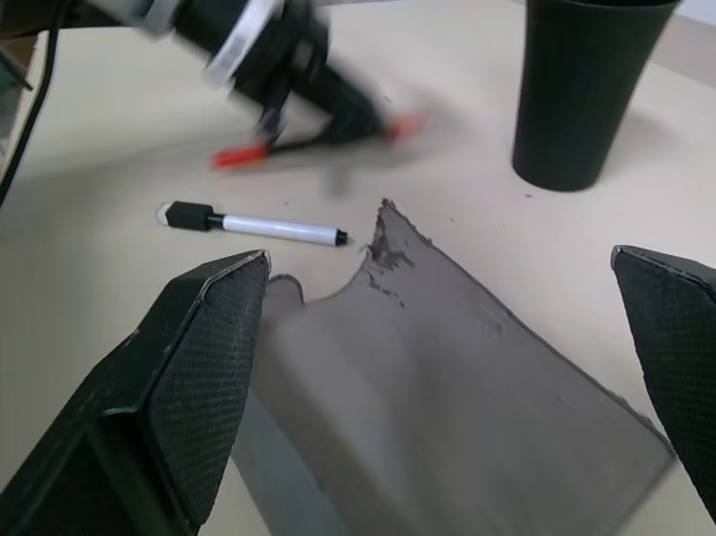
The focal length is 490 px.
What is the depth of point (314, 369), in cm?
20.4
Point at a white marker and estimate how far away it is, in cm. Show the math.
Location: (182, 216)
Endpoints: (157, 212), (347, 236)
Span in the image = sqrt((347 - 157)^2 + (236 - 212)^2) = 192 px
True span: about 11.3 cm
Distance from the camera = focal length * true span / span in the image = 490 * 11.3 / 192 = 28.8 cm
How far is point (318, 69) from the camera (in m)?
0.278
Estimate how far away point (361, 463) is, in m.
0.175
